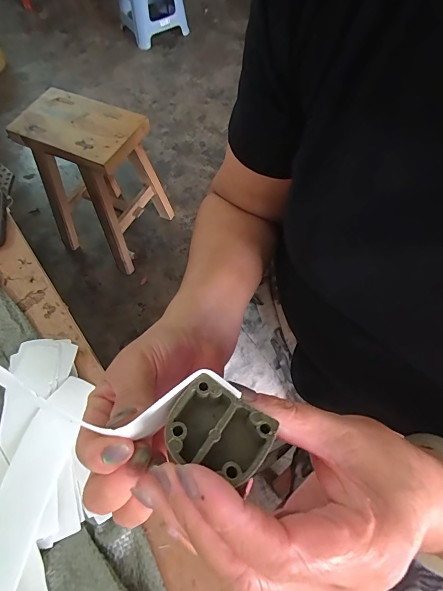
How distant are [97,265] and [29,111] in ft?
1.62

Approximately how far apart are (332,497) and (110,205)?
3.117 feet

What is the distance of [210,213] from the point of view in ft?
1.20

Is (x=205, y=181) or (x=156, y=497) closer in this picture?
(x=156, y=497)

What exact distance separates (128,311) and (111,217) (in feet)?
0.98

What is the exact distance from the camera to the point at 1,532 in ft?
0.75

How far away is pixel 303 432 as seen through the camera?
6.56 inches

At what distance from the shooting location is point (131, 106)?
1544 mm

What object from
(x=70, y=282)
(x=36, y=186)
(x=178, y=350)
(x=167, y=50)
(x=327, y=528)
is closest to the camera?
(x=327, y=528)

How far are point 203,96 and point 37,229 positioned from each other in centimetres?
95.2

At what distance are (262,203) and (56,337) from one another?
0.23 metres

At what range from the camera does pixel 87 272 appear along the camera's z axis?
1138mm

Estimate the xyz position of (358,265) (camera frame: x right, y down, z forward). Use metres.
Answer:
(0.086, -0.019, 0.224)

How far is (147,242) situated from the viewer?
4.093 ft

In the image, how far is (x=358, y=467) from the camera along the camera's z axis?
0.16m

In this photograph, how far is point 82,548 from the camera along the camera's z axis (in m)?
0.23

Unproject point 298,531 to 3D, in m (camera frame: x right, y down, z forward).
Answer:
(0.027, 0.085, 0.129)

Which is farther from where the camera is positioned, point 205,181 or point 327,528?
point 205,181

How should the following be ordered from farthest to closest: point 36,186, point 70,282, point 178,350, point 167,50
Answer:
1. point 167,50
2. point 36,186
3. point 70,282
4. point 178,350

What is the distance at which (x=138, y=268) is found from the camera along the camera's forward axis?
1138mm

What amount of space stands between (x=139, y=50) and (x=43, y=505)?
2122mm

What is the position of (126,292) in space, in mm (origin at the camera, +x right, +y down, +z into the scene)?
(-315, -11, 1113)

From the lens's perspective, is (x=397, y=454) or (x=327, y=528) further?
(x=397, y=454)
